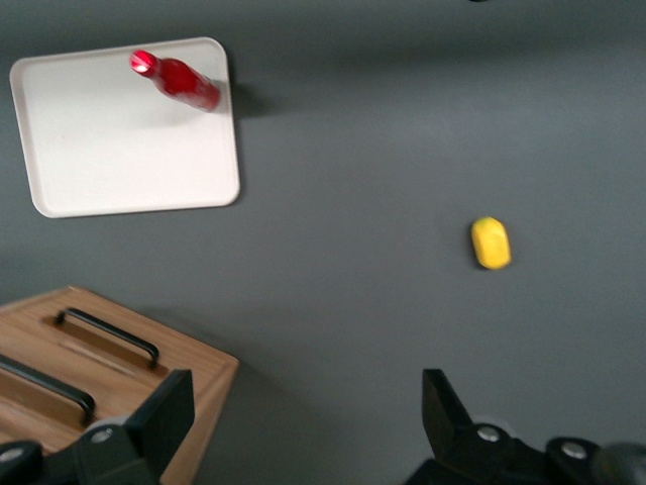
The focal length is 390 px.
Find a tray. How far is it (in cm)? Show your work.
Pixel: (122, 142)
Edges: (116, 47), (135, 211)
Size in the image = √((135 − 116)² + (211 − 47)²) = 165 px
Physical size ≈ 27.0 cm
Depth = focal length × physical size ÷ size in the image = 390 × 27.0 ÷ 165 = 63.8 cm
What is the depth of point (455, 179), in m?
0.62
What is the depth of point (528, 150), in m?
0.60
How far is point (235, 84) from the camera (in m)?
0.63
